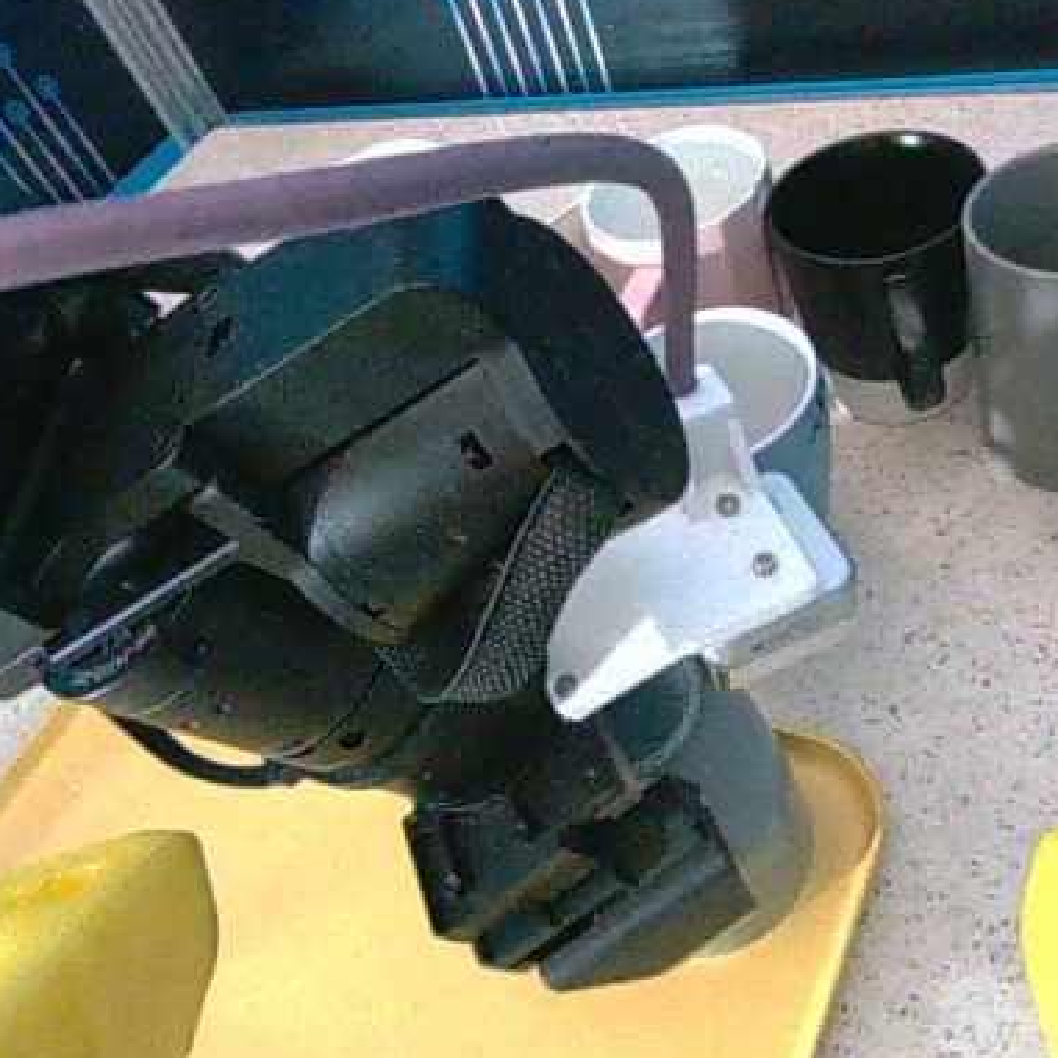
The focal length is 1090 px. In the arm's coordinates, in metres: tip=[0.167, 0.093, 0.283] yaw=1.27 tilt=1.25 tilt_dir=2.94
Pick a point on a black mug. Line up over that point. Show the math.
Black mug: pixel (862, 217)
Spot straight below the gripper: below the picture
Error right in the picture ≈ 0.058 m
Error up in the picture ≈ 0.374 m
Picture right, in the arm's axes = (cos(yaw), sin(yaw)) = (cos(1.27), sin(1.27)) = (0.296, 0.955)
Picture up, in the arm's axes = (-sin(yaw), cos(yaw)) = (-0.955, 0.296)
Move = error right · picture right + error up · picture up = 0.058 · (0.296, 0.955) + 0.374 · (-0.955, 0.296) = (-0.340, 0.166) m
Goal = tip + move = (0.167, 0.093) + (-0.340, 0.166) = (-0.173, 0.259) m
Length of the move = √((-0.340)² + 0.166²) = 0.378 m
Already lined up (within 0.02 m)? 0.378 ≥ 0.02, so no
